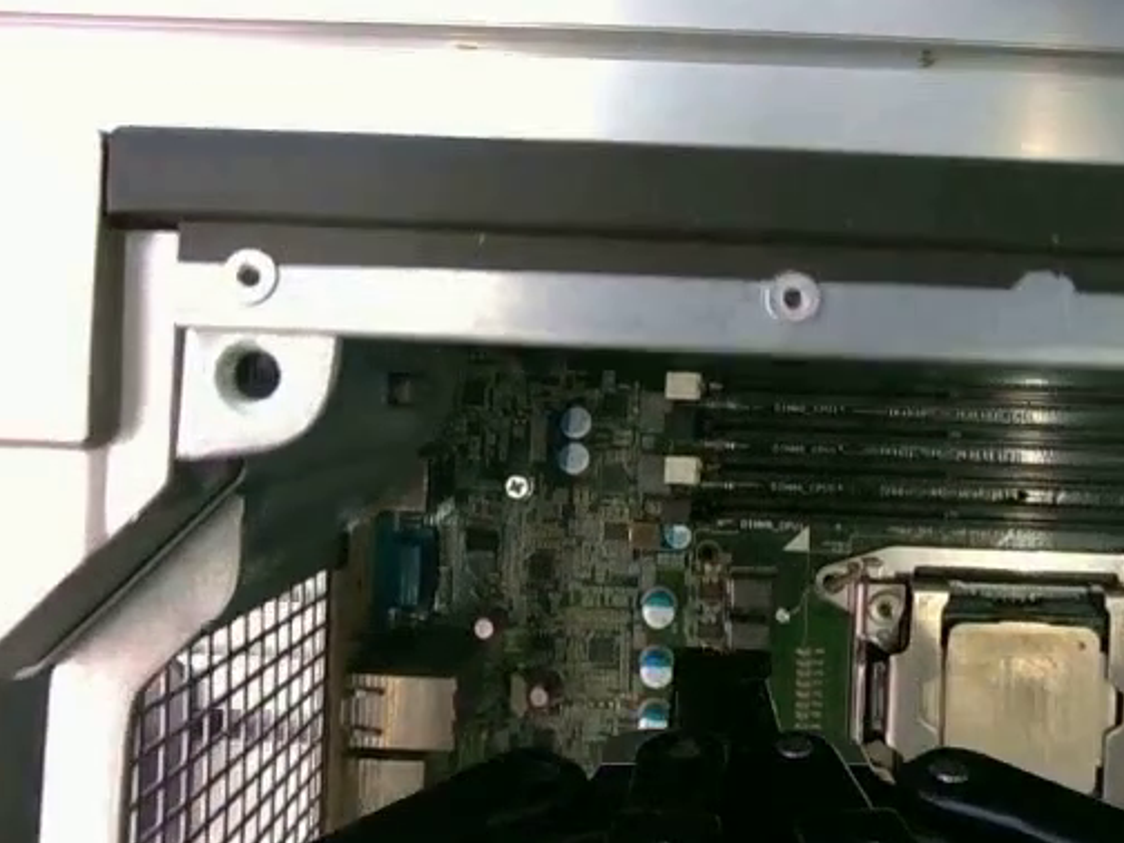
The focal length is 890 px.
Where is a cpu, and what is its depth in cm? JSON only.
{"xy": [1022, 681], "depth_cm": 21.8}
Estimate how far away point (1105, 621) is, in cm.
22.0
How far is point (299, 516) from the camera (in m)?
0.129
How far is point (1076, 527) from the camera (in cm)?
22.5
